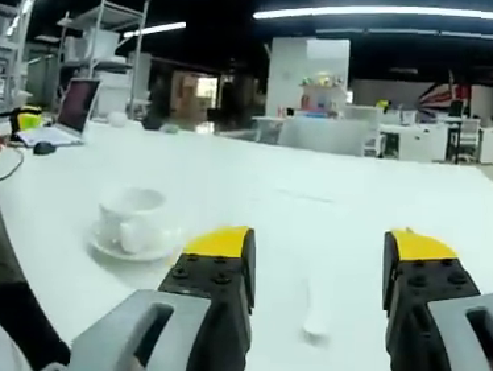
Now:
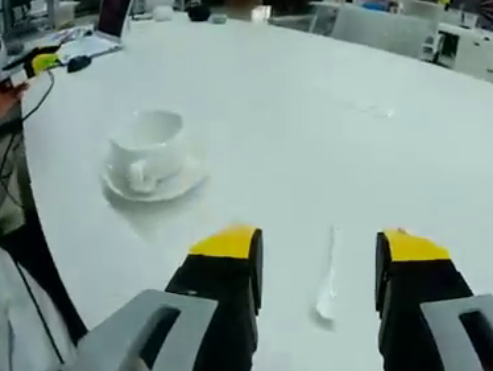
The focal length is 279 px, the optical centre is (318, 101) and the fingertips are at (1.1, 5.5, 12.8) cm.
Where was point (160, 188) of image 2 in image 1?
[144, 250]
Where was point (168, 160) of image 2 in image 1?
[151, 227]
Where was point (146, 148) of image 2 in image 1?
[133, 213]
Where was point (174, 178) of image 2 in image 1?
[155, 244]
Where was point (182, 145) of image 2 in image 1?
[161, 218]
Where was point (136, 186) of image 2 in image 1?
[125, 245]
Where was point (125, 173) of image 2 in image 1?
[113, 234]
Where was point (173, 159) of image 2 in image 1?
[154, 227]
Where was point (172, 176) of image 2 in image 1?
[153, 241]
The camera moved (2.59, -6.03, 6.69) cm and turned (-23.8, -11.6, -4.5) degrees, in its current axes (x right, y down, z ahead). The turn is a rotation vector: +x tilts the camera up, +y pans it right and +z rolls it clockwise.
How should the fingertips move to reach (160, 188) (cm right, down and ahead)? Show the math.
Same point in image 1: (144, 250)
Lens distortion: too large to triangulate
Estimated depth ~ 27.6 cm
Right of the camera ~ -18.5 cm
Down from the camera ~ 10.1 cm
From the fingertips = (right, down, depth) - fingertips = (-18.5, 10.1, 27.6) - (1.1, 5.5, 12.8) = (-19.6, 4.6, 14.8) cm
Between the fingers? no
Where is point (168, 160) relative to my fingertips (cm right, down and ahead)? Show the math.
Same point in image 1: (151, 227)
Lens distortion: too large to triangulate
Estimated depth ~ 28.5 cm
Right of the camera ~ -17.5 cm
Down from the camera ~ 6.9 cm
From the fingertips = (right, down, depth) - fingertips = (-17.5, 6.9, 28.5) - (1.1, 5.5, 12.8) = (-18.6, 1.4, 15.7) cm
Between the fingers? no
